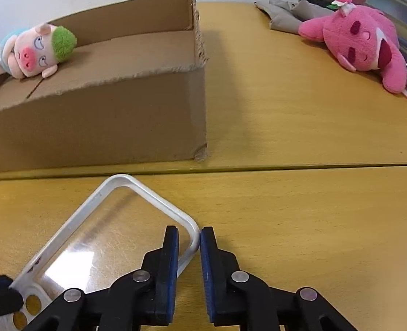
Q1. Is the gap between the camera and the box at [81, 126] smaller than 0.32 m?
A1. yes

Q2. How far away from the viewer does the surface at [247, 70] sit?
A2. 0.272 m

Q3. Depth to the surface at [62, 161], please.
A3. 0.156 m

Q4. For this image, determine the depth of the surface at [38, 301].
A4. 0.094 m

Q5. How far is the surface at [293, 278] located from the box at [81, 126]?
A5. 0.165 m

